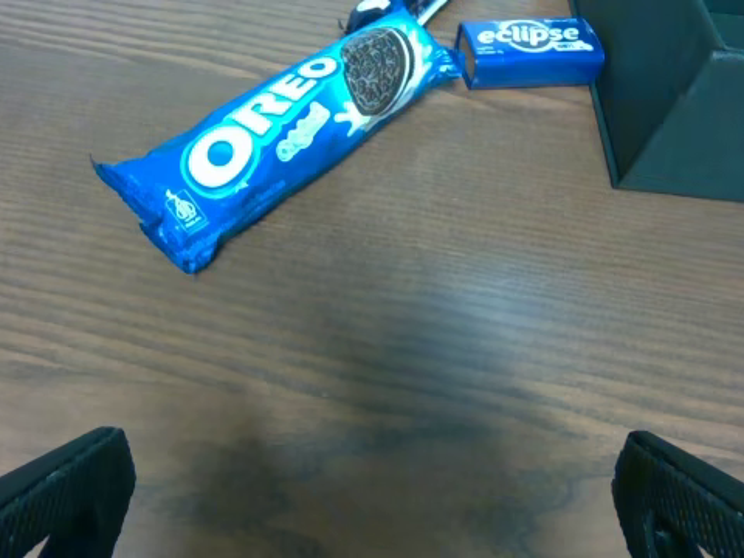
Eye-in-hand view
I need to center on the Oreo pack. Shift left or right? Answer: I'm going with left.
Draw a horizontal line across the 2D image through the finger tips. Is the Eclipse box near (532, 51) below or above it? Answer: The Eclipse box near (532, 51) appears above the finger tips in the 2D image.
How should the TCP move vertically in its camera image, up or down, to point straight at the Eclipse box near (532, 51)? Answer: Move up in the image.
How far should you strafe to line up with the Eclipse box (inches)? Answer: 3.5 inches right or so.
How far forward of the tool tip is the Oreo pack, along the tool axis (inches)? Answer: Around 5.7 inches forward.
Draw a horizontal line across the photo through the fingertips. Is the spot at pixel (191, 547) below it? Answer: Yes.
